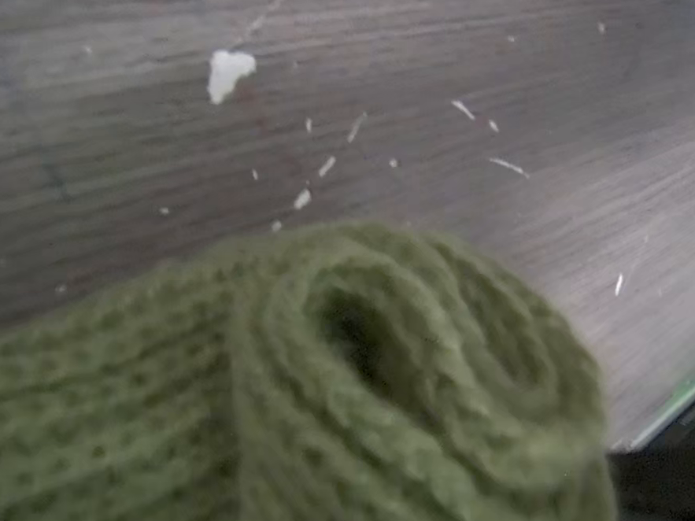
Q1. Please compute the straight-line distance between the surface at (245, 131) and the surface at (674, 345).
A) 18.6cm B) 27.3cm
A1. B

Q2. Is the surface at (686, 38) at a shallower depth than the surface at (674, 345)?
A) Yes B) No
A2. A

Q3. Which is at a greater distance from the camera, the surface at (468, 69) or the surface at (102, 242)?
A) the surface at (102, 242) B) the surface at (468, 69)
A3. B

